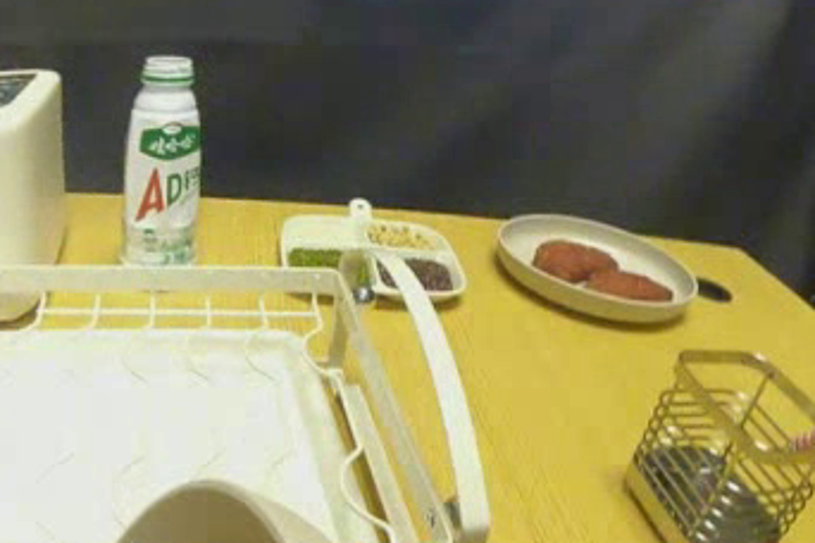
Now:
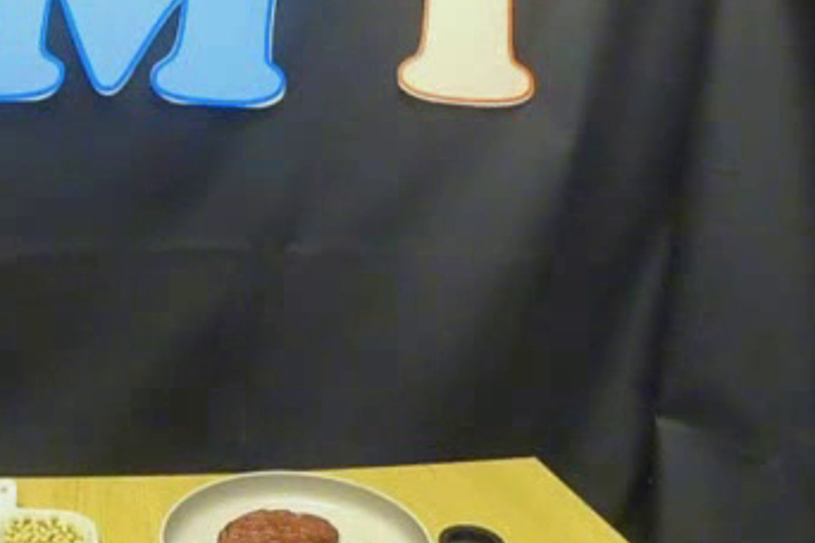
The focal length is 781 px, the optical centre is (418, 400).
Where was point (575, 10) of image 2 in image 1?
out of view
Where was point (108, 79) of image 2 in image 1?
out of view
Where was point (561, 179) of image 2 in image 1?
[770, 45]
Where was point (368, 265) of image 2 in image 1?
[618, 90]
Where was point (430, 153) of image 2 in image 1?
[669, 11]
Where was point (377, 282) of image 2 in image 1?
[624, 104]
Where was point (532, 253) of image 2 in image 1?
[742, 101]
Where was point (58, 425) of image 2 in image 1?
[359, 186]
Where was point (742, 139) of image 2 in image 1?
out of view
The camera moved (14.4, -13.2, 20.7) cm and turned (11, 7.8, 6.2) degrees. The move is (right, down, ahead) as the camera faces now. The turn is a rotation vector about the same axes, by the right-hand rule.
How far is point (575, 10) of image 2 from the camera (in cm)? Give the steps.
Same point in image 1: out of view, so can't triangulate
Depth by eye ≈ 83.9 cm
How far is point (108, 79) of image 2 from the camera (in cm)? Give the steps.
Same point in image 1: out of view, so can't triangulate
Depth by eye ≈ 65.2 cm
